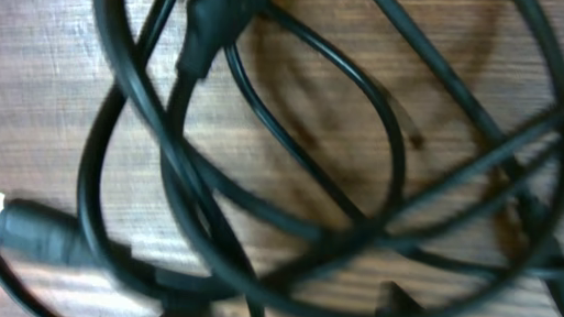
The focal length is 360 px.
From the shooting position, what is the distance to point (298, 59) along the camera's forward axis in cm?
10.1

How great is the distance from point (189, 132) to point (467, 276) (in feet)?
0.321

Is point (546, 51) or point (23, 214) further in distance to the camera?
point (23, 214)

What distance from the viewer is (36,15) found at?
0.109 m

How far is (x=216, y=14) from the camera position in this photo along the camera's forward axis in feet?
0.259

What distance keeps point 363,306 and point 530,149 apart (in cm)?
7.0

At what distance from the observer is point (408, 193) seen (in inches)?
4.12

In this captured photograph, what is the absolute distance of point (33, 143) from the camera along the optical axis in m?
0.118

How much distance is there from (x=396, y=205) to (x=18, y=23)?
4.86 inches

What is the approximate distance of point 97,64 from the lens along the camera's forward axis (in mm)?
109

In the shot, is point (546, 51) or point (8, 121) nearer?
point (546, 51)

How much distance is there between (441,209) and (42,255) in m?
0.133

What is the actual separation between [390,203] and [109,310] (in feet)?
0.343

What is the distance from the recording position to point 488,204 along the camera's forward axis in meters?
0.099

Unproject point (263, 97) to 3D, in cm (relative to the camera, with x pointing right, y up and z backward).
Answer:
(-0.5, 1.8, -10.5)

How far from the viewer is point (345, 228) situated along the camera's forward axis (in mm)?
109

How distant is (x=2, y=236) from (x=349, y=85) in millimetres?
126

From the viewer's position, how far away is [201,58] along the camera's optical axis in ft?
0.266

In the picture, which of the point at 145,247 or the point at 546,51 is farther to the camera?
the point at 145,247

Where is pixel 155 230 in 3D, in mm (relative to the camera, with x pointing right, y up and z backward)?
(-41, -24, -118)

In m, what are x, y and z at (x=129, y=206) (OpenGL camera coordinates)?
(-0.049, -0.016, -0.118)
